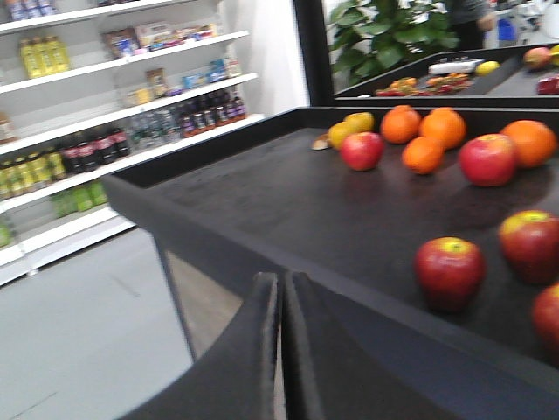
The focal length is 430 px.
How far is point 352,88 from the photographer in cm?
163.5

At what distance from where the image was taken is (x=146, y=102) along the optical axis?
2891mm

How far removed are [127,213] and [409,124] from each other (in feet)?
2.430

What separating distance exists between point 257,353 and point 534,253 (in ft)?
1.692

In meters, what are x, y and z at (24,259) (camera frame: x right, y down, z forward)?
(-1.425, 0.349, 2.482)

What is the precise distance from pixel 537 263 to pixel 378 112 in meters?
0.812

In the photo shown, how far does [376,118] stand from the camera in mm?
1253

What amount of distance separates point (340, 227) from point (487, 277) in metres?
0.269

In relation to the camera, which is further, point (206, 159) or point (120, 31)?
point (120, 31)

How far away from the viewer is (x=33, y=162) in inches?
99.45

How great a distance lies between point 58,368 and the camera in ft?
5.450

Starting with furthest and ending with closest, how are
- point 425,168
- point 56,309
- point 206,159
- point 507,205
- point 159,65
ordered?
1. point 159,65
2. point 56,309
3. point 206,159
4. point 425,168
5. point 507,205

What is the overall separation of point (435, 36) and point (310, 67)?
1539mm

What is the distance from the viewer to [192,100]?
122.95 inches

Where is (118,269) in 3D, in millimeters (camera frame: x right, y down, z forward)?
(-847, 386, 2333)

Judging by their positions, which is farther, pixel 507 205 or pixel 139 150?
pixel 139 150

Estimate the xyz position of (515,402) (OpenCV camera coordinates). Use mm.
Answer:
(185, 158, 337)

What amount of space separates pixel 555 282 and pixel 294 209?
1.544 feet

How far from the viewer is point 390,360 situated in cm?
44.3

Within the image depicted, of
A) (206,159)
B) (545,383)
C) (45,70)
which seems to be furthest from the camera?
(45,70)

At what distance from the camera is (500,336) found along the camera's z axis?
0.463 meters

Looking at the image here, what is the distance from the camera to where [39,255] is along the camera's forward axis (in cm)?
252.4

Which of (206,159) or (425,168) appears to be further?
(206,159)
